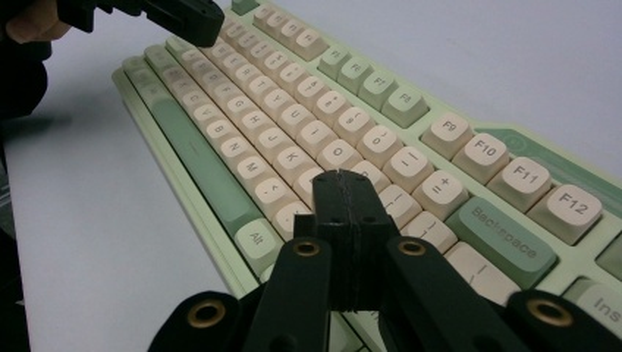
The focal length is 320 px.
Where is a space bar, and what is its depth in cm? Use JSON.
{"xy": [232, 204], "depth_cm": 15.3}
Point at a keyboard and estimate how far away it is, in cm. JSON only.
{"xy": [270, 107], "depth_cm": 18.7}
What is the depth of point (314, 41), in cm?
20.8
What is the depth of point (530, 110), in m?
0.198
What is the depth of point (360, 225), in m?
0.074
